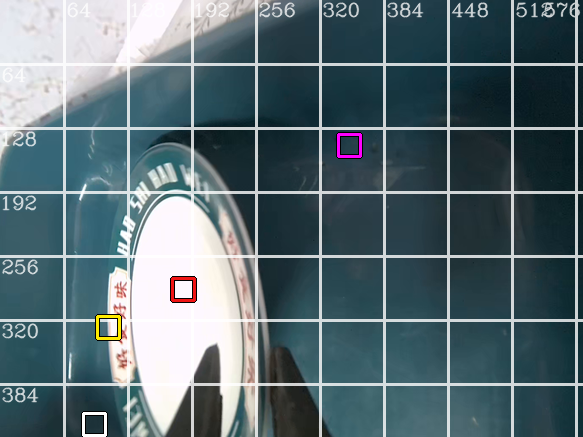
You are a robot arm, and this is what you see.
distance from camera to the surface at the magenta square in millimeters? 136 mm
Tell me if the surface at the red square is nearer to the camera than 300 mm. yes
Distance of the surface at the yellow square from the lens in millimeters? 197 mm
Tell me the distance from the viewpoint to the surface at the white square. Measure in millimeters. 223 mm
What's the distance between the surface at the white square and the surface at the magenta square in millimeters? 286 mm
